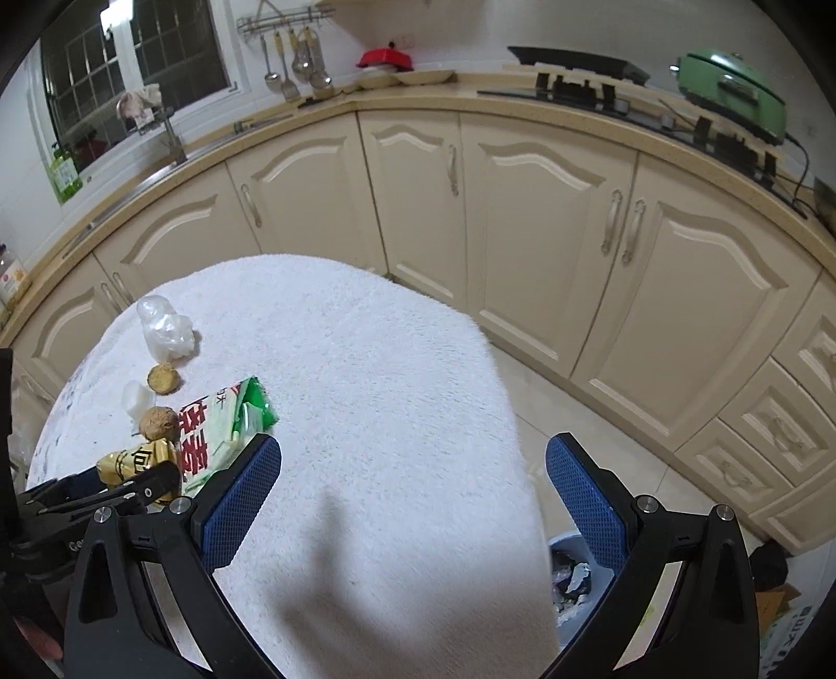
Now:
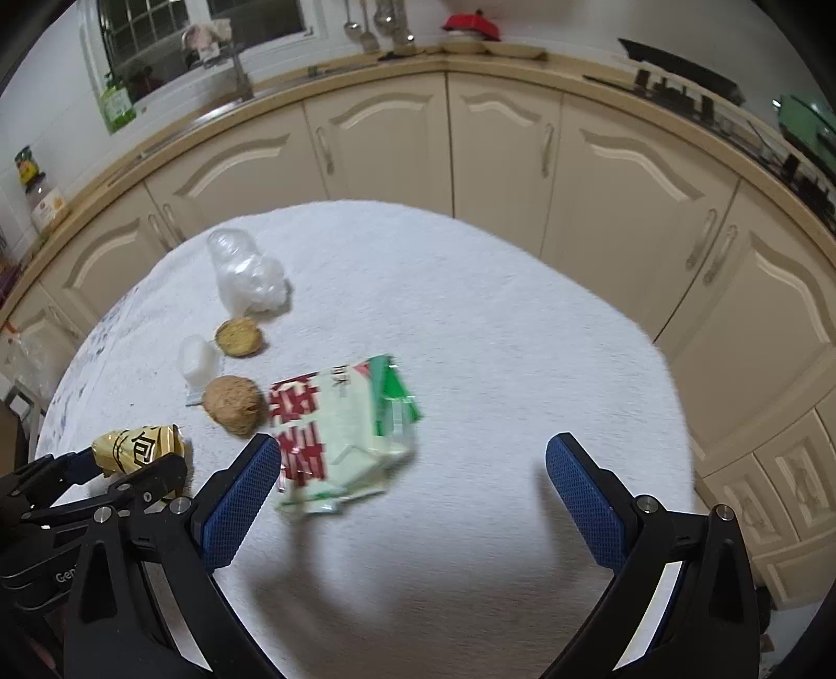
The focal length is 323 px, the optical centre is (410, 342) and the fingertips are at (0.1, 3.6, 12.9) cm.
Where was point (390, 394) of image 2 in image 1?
[250, 403]
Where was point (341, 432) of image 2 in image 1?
[217, 433]
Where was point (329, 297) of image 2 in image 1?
[224, 340]
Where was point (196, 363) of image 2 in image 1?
[134, 401]
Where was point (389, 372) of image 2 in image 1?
[251, 387]
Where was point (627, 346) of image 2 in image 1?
[450, 338]
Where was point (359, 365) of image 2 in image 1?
[234, 386]
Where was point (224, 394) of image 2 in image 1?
[150, 417]
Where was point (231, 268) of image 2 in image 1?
[152, 327]
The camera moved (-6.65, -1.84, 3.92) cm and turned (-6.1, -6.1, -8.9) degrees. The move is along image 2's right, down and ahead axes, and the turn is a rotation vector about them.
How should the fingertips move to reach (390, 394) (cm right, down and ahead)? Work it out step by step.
Same point in image 1: (250, 403)
Lens distortion: too large to triangulate
Depth by eye ≈ 13.8 cm
Right of the camera = (x - centre x) * depth / focal length = (390 - 410) * 13.8 / 323 = -0.9 cm
Down from the camera = (y - centre y) * depth / focal length = (394 - 342) * 13.8 / 323 = 2.2 cm
From the fingertips = (right, down, depth) - fingertips = (-0.9, 2.2, 13.8) - (0.1, 3.6, 12.9) = (-1.0, -1.4, 0.9) cm
Would the fingertips close on that exact spot? maybe
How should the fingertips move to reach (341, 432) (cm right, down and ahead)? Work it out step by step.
Same point in image 1: (217, 433)
Lens distortion: too large to triangulate
Depth by eye ≈ 12.5 cm
Right of the camera ≈ -2.8 cm
Down from the camera ≈ 3.7 cm
From the fingertips = (right, down, depth) - fingertips = (-2.8, 3.7, 12.5) - (0.1, 3.6, 12.9) = (-2.9, 0.1, -0.4) cm
Would the fingertips close on that exact spot? maybe
